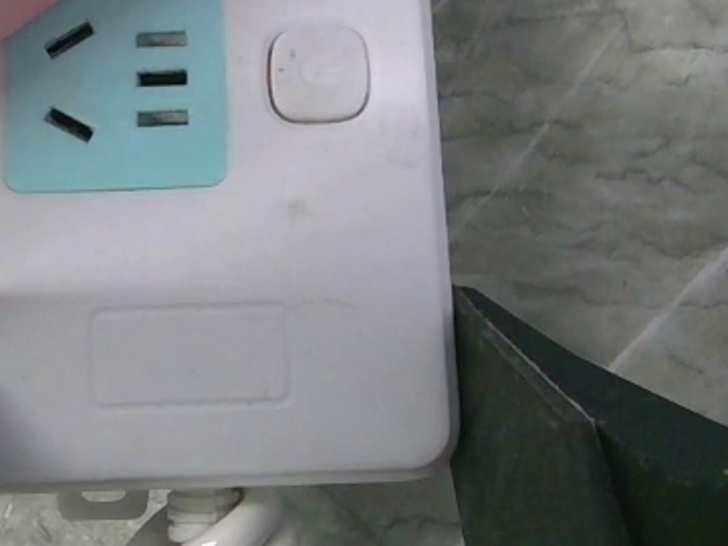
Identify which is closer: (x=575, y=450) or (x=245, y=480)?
(x=575, y=450)

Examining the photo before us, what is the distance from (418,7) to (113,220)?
0.056 meters

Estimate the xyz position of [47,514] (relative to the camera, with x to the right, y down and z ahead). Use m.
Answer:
(-0.073, 0.055, 0.197)

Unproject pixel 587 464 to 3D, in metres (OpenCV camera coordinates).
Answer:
(0.021, 0.018, 0.091)

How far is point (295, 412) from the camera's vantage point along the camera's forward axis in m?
0.127

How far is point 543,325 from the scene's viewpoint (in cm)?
17.8

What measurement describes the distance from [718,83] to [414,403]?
0.094 metres

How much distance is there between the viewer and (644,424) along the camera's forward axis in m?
0.091

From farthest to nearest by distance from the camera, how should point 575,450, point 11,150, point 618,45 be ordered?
point 618,45, point 11,150, point 575,450

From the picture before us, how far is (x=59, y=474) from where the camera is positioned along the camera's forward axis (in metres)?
0.120

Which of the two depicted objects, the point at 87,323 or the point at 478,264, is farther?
the point at 478,264

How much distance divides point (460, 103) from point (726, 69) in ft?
0.164

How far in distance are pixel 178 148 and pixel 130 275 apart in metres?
0.020

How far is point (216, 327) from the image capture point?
0.412ft

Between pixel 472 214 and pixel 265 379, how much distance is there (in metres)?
0.072

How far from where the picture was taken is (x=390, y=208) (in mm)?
130

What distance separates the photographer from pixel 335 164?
12.9cm

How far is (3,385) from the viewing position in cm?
11.8

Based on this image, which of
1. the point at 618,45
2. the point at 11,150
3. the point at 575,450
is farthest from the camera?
the point at 618,45

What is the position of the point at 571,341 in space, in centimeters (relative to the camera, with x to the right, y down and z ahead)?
(3.9, 1.3, 17.7)

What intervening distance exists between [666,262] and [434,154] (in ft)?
0.212

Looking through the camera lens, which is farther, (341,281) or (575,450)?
(341,281)

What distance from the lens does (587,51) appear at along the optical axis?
180 millimetres
